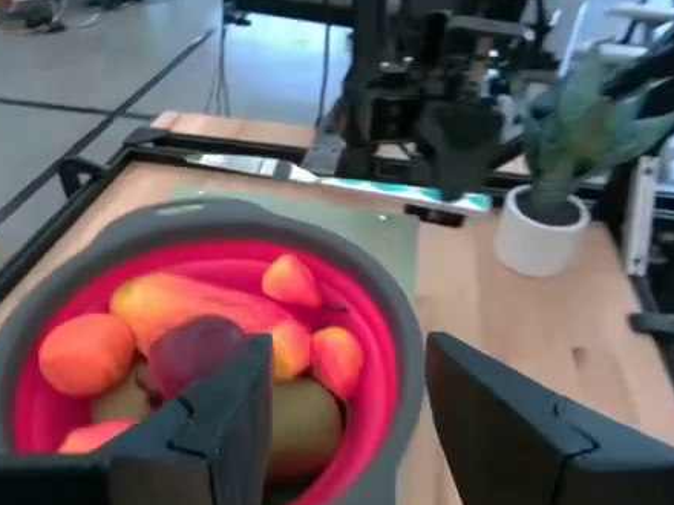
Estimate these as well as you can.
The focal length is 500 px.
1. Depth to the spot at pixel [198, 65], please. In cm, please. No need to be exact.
Somewhere near 343 cm.
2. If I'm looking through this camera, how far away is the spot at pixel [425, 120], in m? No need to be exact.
0.39 m from the camera.
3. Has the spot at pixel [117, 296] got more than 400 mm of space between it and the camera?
no
